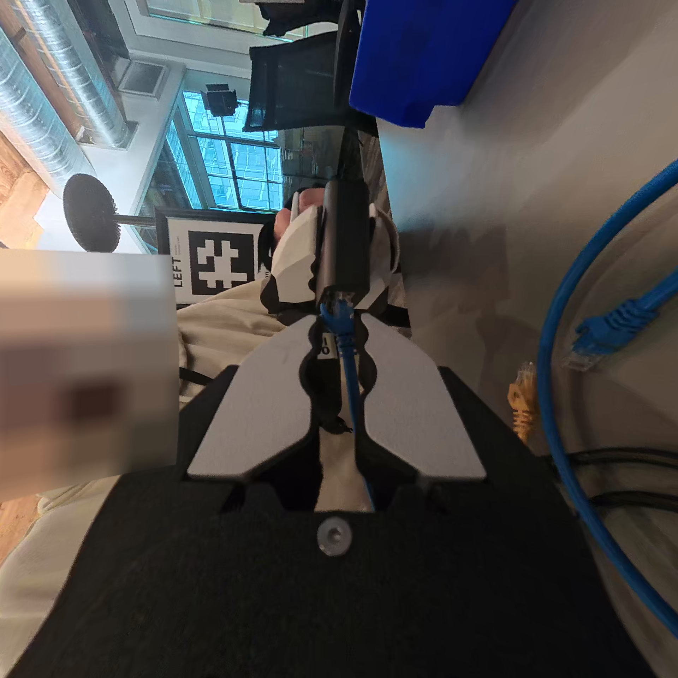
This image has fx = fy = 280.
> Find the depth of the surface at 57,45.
Roughly 2348 mm.
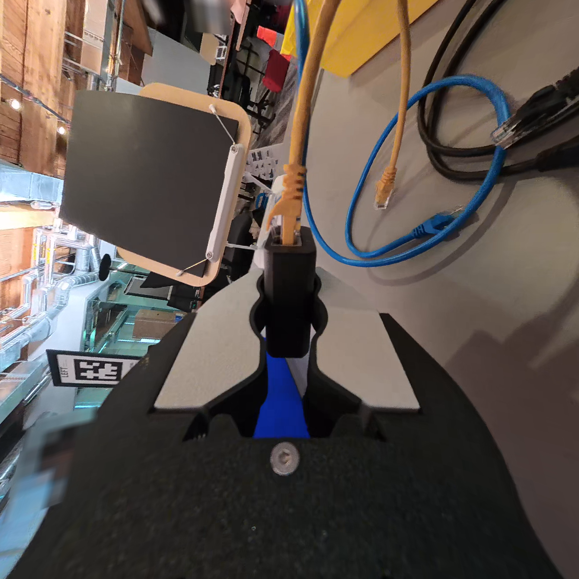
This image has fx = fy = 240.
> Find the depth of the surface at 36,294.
Roughly 4056 mm.
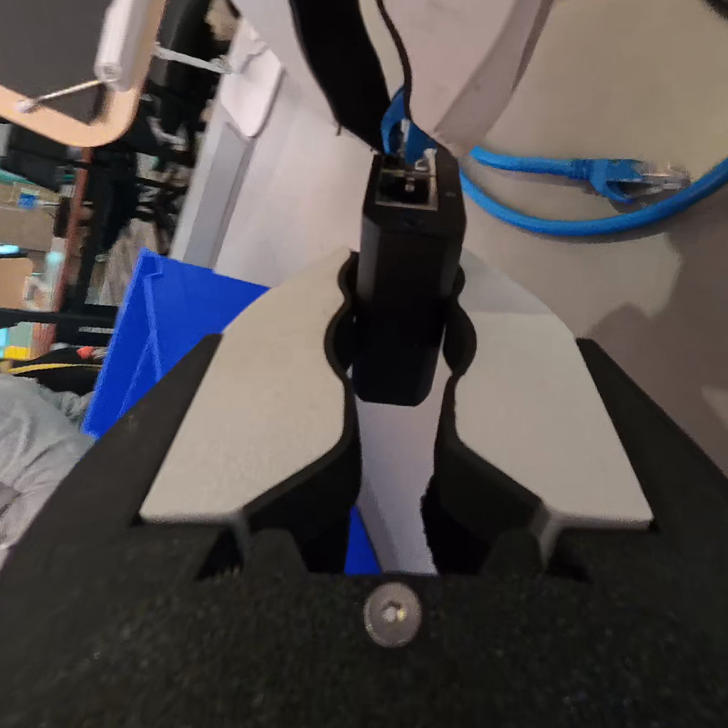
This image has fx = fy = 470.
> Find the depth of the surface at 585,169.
Roughly 162 mm.
